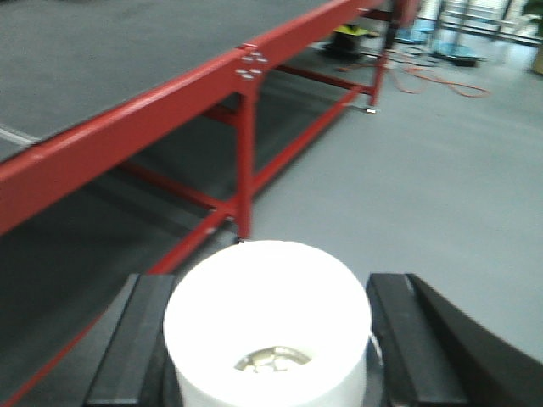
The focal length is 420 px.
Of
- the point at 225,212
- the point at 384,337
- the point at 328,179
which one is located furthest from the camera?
the point at 328,179

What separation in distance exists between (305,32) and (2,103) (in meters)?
0.928

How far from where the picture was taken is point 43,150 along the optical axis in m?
0.734

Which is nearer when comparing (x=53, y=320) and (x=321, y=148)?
(x=53, y=320)

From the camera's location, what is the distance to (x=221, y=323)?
0.119 meters

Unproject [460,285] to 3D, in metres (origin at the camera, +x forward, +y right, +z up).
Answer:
(1.564, 0.697, -0.356)

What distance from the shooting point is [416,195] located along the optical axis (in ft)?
6.426

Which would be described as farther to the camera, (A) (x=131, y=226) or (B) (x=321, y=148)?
(B) (x=321, y=148)

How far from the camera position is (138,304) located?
0.381 feet

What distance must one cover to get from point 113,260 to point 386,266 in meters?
1.021

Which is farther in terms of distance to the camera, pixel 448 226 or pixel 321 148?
pixel 321 148

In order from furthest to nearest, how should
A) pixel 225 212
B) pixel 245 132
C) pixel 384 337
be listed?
pixel 225 212 > pixel 245 132 > pixel 384 337

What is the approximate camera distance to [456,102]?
8.916ft

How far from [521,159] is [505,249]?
2.449ft

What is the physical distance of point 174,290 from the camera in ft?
0.399

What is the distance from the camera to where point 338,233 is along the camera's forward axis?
5.708ft

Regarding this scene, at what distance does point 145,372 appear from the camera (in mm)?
96

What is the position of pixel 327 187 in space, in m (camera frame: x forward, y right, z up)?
(1.971, 0.261, 0.007)

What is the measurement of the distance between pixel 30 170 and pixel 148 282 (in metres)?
0.695

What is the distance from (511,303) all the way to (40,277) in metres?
1.652

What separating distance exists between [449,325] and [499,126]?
2.748 m

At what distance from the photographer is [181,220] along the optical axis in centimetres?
171.9

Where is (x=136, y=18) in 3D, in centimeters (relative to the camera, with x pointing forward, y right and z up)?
(130.0, -41.6, 52.7)
